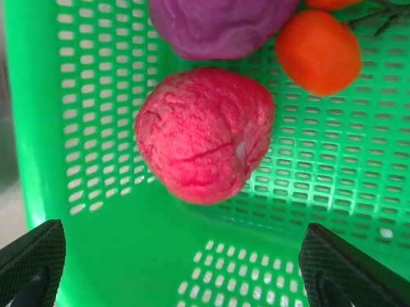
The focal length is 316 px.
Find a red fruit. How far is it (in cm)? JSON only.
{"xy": [206, 135], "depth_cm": 13.4}
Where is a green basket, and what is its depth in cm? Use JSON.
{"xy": [31, 62], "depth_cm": 13.1}
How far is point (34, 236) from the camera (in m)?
0.08
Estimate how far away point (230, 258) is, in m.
0.19
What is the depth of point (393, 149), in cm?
16.7
